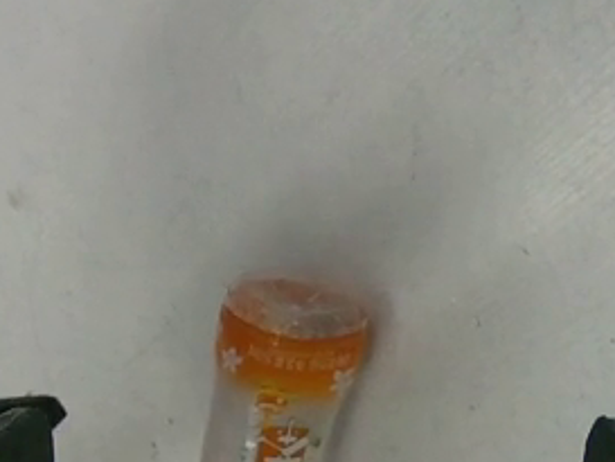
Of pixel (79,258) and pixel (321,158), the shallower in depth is pixel (321,158).
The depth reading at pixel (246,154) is 44.0 centimeters.
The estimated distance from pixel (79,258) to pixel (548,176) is 28.6 centimeters.
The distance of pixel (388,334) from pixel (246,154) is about 11.3 centimeters.
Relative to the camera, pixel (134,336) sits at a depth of 50.6 centimeters.
